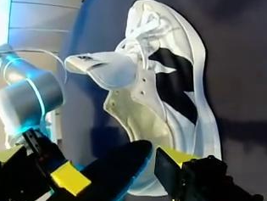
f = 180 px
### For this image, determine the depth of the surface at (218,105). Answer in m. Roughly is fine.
~0.22 m

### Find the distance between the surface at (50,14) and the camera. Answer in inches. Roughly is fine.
~86 in

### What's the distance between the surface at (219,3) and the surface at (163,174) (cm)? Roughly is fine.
~22 cm

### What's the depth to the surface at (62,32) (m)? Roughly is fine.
~2.20 m

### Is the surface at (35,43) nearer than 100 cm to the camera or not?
no

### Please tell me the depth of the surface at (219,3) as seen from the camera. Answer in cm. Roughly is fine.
~20 cm

